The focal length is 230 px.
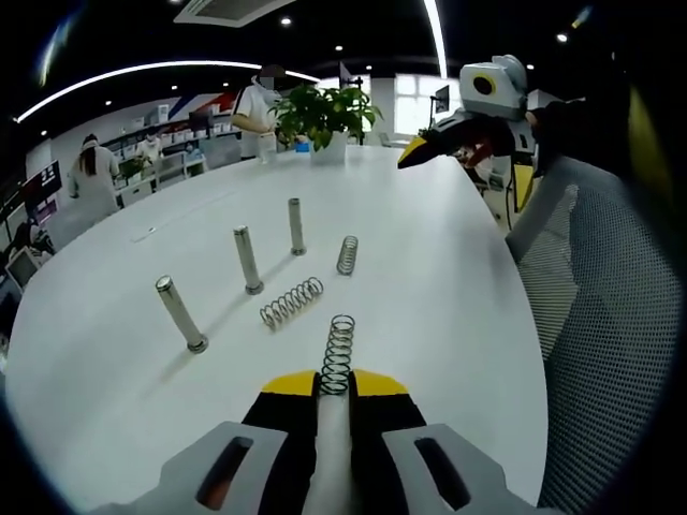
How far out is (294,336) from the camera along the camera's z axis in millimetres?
149

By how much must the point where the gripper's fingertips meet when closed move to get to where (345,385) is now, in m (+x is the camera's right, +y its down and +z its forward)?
(0.000, 0.009, 0.001)

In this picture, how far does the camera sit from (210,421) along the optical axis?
9.1 centimetres

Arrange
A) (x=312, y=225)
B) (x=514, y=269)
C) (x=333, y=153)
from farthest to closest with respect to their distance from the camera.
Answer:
(x=333, y=153) → (x=312, y=225) → (x=514, y=269)

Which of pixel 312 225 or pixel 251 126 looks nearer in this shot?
pixel 312 225

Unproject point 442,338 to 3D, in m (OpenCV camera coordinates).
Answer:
(0.073, 0.051, 0.142)

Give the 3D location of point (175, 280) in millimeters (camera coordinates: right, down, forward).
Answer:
(-178, 15, 202)

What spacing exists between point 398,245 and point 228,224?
0.831 feet

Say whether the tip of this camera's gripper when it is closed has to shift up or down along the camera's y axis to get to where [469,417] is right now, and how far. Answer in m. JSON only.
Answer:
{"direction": "down", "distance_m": 0.027}

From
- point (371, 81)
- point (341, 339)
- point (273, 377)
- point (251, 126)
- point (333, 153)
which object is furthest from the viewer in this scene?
point (371, 81)

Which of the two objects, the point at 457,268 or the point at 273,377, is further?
the point at 457,268

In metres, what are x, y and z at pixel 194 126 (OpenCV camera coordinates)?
(-2.529, -2.476, 2.836)

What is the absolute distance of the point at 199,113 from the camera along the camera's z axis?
272.1 cm

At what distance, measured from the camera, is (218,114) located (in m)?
3.819

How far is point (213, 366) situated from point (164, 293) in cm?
5.7

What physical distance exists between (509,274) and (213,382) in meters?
0.291

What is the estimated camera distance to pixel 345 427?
96mm

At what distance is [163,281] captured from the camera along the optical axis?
0.104 metres

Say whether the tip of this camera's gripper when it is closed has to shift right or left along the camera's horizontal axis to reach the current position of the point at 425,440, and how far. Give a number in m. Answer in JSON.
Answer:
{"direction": "right", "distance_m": 0.022}

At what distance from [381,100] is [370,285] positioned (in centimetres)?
577.9

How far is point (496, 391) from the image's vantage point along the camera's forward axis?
0.101 meters

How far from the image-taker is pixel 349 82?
1.666 metres

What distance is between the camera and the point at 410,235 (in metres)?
0.275

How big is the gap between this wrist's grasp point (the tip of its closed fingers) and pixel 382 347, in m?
0.036

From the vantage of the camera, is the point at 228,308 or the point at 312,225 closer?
the point at 228,308

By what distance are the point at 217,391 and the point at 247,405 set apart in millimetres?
23

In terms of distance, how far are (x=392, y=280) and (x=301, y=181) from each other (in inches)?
16.88
